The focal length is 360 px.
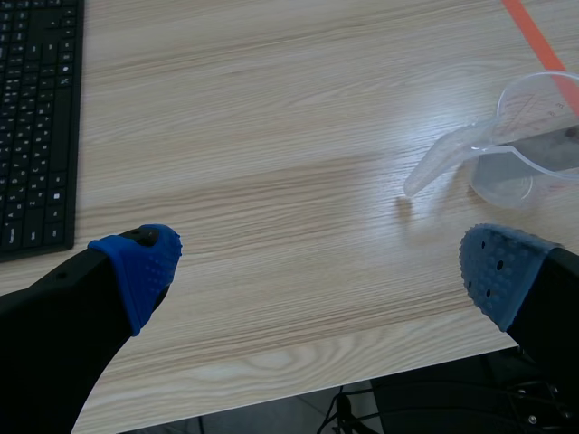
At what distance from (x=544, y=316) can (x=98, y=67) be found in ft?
1.621

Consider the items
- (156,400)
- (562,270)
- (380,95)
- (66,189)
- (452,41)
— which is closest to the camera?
(562,270)

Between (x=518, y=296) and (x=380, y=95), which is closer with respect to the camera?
(x=518, y=296)

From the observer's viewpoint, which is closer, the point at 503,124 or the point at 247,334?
the point at 247,334

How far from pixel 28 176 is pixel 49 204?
0.044m

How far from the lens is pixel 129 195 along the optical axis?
352mm

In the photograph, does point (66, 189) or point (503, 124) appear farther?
point (66, 189)

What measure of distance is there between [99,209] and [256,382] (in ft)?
0.737

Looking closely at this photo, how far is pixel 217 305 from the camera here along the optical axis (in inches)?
12.07

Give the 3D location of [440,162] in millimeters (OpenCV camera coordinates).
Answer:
(119, -50, 286)

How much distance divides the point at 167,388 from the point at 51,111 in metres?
0.318

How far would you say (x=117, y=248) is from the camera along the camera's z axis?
3.38 inches

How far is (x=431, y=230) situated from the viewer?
322 millimetres

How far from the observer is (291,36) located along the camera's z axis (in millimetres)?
423

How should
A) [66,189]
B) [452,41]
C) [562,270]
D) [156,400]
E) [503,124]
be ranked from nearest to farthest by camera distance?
[562,270]
[156,400]
[503,124]
[66,189]
[452,41]

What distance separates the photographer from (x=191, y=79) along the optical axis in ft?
1.334

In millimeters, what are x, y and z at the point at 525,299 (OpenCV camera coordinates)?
(56, 18, 85)

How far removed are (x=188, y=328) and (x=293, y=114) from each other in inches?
9.36

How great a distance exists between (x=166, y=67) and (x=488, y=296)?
1.404 feet

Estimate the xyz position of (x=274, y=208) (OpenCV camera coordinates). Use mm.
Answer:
(-17, -15, 339)

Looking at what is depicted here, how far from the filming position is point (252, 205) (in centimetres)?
34.1

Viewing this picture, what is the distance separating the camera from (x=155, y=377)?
0.287m

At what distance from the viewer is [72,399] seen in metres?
0.073
